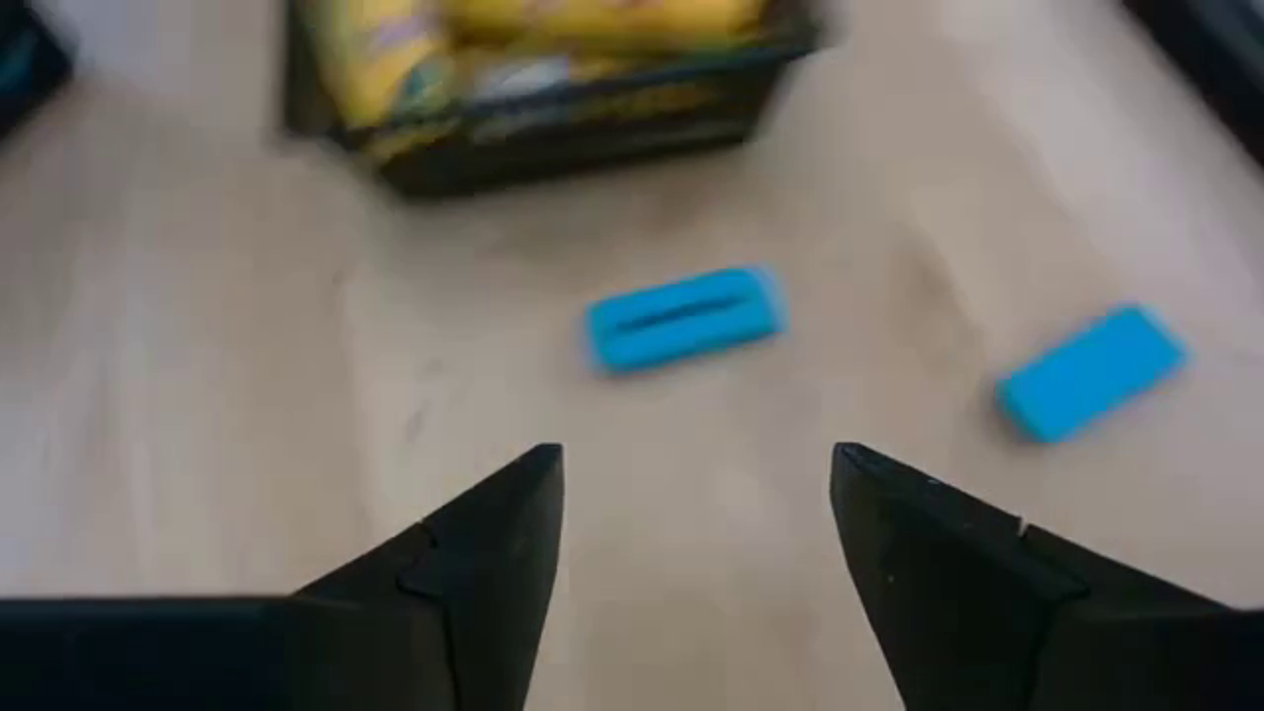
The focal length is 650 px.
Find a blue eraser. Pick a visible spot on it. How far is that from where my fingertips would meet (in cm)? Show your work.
Where the fingertips would meet: at (698, 469), depth ≈ 10.9 cm
Blue eraser: at (1120, 354), depth ≈ 18.2 cm
Forward = object depth − fingertip depth = 18.2 − 10.9 = 7.3 cm
Right of the fingertips ≈ 12.8 cm
Down from the fingertips ≈ -2.0 cm
Straight-line distance = √(forward² + right² + down²) = √(7.3² + 12.8² + (-2.0)²) = 14.9 cm
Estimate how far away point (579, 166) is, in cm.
22.6
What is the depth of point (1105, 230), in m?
0.208
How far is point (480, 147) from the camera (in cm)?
20.8
